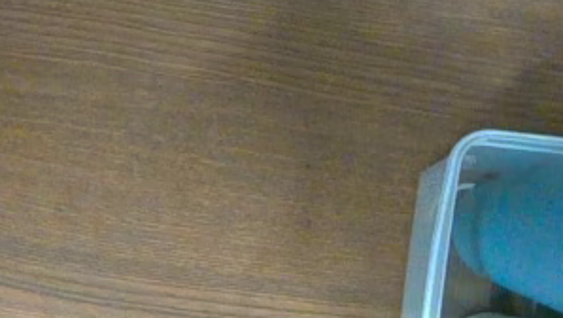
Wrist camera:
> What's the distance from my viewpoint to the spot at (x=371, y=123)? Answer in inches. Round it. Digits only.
17
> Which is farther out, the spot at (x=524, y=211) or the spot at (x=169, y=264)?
spot at (x=169, y=264)
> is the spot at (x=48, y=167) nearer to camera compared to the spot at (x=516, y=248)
No.
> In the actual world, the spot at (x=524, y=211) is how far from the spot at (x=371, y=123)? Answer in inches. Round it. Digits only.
6
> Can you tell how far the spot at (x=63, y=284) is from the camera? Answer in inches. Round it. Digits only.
16
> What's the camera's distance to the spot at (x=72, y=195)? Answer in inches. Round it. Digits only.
16
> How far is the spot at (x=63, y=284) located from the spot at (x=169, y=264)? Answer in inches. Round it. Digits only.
3
